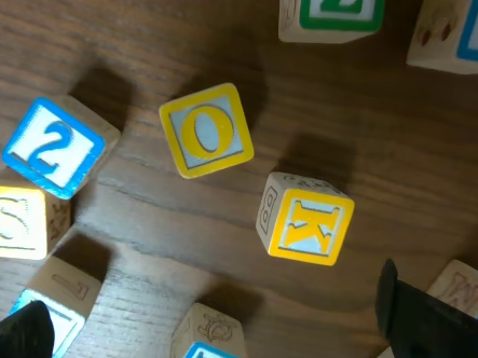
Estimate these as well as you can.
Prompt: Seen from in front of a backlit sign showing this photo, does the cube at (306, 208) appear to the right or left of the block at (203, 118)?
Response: Right.

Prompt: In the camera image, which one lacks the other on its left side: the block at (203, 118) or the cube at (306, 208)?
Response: The block.

